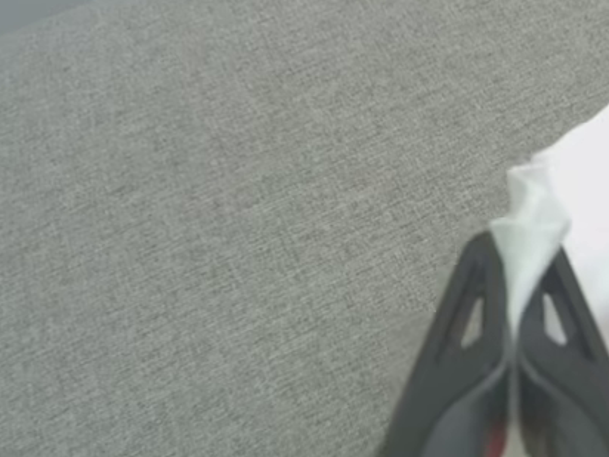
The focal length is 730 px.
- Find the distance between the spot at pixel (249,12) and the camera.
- 0.292m or so.
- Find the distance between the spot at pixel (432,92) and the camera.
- 0.247m or so.
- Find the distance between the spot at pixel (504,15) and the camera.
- 0.255m or so.
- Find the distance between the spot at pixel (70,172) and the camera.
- 0.273m or so.
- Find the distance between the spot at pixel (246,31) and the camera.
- 0.287m or so.
